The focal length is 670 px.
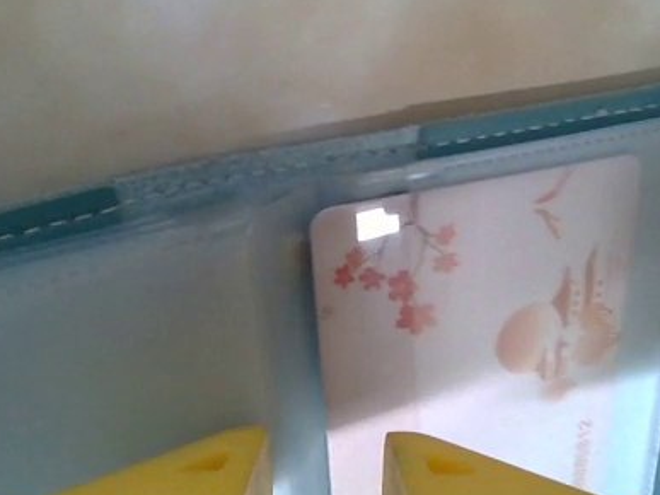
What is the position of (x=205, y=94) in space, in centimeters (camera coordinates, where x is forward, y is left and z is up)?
(8.7, 1.6, 2.0)

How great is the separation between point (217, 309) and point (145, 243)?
1.4 centimetres

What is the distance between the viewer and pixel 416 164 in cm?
9.5

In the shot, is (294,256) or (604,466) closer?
(294,256)

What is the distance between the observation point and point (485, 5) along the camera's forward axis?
9.3 cm

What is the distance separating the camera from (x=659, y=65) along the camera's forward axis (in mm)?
107

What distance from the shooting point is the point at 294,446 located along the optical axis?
0.104 meters

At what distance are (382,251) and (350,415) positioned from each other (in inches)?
1.07

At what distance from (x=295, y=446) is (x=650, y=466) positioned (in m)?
0.078

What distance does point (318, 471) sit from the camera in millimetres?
108

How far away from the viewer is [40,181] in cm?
8.5

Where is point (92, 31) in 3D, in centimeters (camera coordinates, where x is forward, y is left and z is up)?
(8.0, 2.9, 2.6)

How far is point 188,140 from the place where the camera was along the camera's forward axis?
88 millimetres

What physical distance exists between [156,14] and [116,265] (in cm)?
3.2

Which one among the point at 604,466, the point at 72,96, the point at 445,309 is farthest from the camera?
the point at 604,466

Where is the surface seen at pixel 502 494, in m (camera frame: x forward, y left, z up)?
(0.073, -0.018, -0.026)

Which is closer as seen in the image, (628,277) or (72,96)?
(72,96)

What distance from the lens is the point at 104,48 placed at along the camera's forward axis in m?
0.081

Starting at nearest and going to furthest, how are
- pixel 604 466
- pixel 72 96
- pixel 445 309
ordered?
pixel 72 96 → pixel 445 309 → pixel 604 466

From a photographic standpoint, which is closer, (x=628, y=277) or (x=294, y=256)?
(x=294, y=256)

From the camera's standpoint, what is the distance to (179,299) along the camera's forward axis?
3.59 inches

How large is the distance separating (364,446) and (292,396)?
0.052 feet

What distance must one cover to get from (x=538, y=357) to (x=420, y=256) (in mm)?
31
